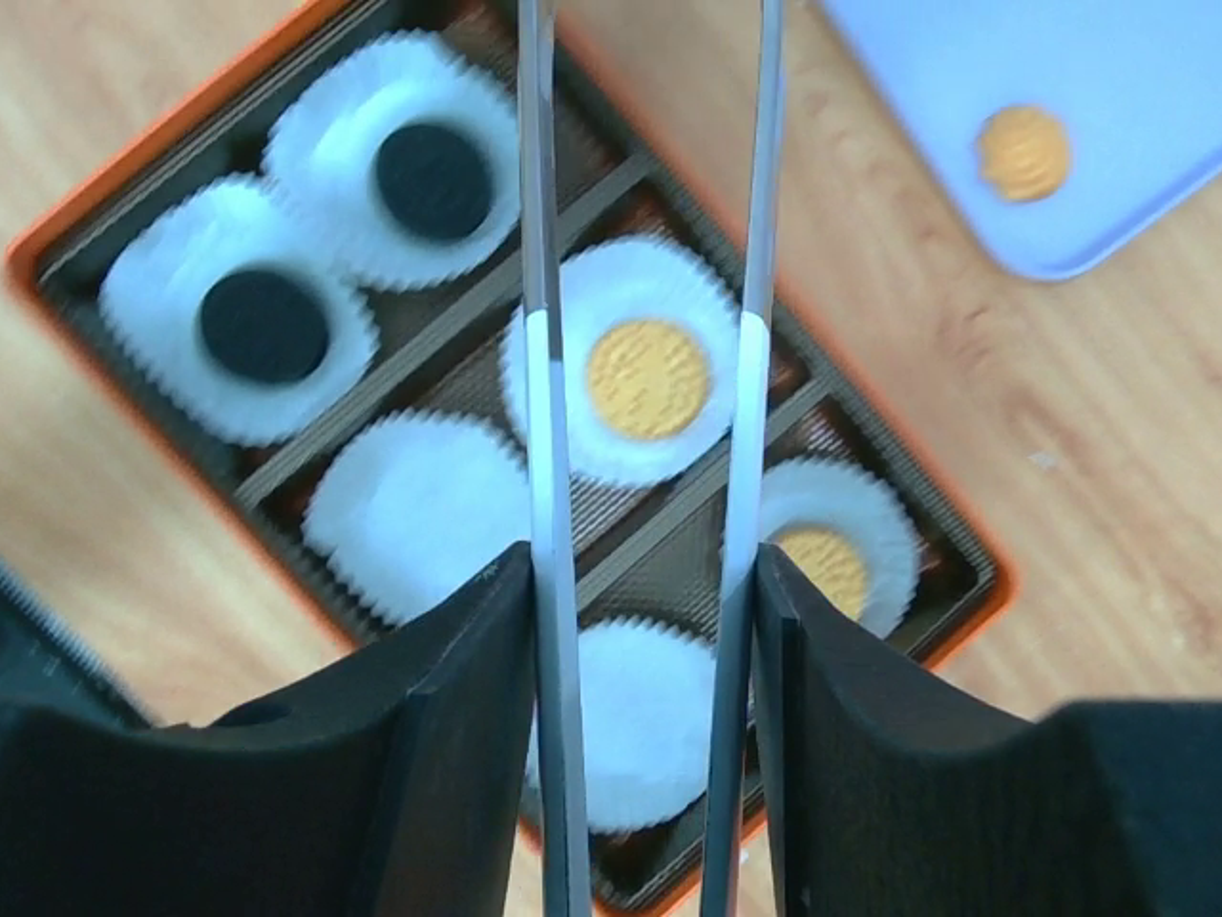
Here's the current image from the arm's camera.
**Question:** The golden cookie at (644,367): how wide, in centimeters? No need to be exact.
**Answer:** roughly 5 centimeters

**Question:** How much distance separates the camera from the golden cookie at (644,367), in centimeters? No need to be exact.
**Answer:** roughly 33 centimeters

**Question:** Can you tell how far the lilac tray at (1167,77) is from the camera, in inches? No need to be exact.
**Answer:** roughly 14 inches

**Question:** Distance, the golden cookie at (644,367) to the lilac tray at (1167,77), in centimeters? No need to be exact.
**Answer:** roughly 27 centimeters

